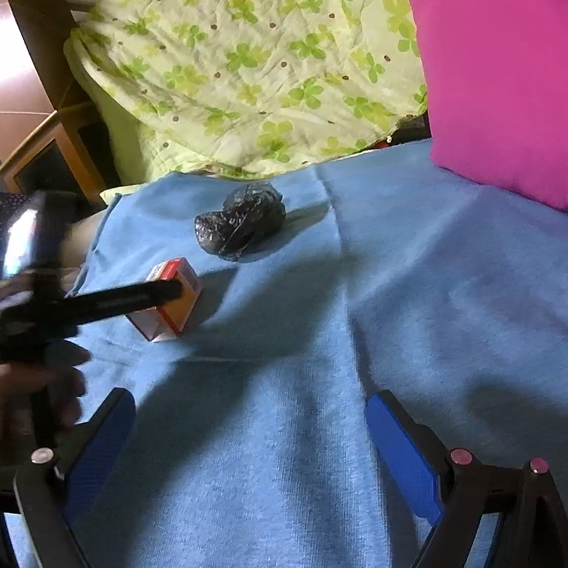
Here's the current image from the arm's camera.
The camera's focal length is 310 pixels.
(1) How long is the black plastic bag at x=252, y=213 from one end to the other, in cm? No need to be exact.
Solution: 11 centimeters
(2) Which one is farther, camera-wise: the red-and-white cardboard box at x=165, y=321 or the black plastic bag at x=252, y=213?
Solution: the black plastic bag
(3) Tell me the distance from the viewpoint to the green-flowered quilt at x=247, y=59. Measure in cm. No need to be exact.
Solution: 70 centimeters
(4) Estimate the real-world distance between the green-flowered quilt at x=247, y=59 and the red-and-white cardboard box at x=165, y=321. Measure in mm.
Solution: 831 millimeters
